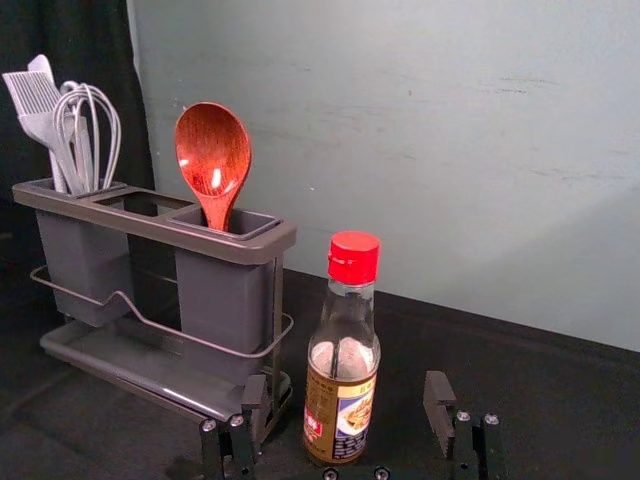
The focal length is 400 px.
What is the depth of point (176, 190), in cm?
99.4
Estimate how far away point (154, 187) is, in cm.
100.6
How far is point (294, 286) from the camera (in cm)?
54.4
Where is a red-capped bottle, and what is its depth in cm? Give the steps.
Location: (343, 345)
Edge pixels: (309, 345), (379, 350)
Size in pixels = √((379 - 309)² + (350 - 345)²) = 70 px
Actual size ≈ 4.4 cm
Distance from the camera = focal length · actual size / size in pixels = 400 · 4.4 / 70 = 25.1 cm
